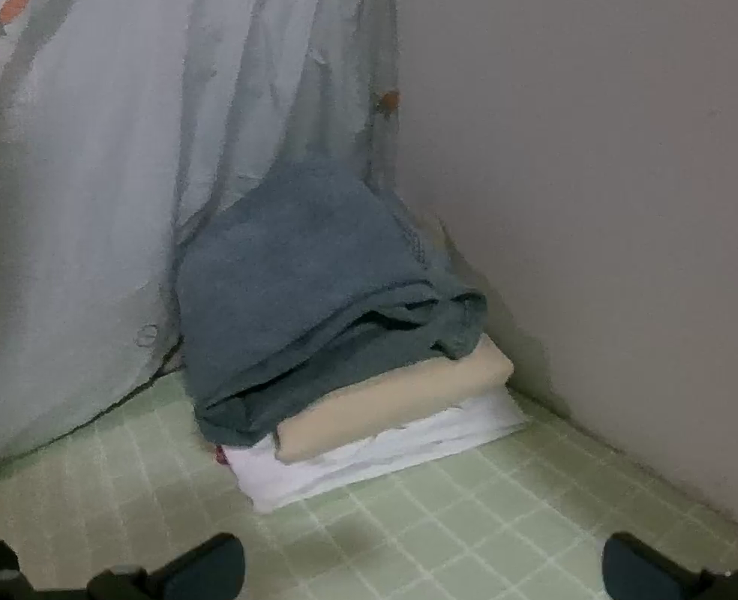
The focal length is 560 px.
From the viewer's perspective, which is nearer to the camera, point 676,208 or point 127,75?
point 676,208

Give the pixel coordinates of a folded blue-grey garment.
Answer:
(304,300)

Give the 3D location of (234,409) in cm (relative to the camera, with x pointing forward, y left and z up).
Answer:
(45.5, 11.5, -8.9)

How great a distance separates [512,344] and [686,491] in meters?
0.209

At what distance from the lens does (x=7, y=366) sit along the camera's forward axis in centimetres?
47.6

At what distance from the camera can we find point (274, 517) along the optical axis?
446 millimetres

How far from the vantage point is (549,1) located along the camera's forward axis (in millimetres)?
367

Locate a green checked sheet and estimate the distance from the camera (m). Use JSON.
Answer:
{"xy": [432, 525], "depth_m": 0.416}

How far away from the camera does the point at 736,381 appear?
316 millimetres

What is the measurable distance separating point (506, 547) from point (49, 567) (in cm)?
41.1

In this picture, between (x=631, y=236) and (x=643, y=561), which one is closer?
(x=643, y=561)

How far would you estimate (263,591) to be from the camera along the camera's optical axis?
372mm

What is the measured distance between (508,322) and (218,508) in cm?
31.6

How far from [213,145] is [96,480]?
14.34 inches

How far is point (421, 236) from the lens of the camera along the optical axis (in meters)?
0.552

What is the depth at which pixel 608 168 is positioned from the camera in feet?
1.212

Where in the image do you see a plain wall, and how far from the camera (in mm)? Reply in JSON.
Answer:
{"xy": [679, 180], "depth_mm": 323}

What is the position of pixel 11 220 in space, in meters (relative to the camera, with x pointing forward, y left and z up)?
(0.433, 0.327, 0.087)

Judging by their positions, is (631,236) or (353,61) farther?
(353,61)

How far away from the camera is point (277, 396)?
43.7cm
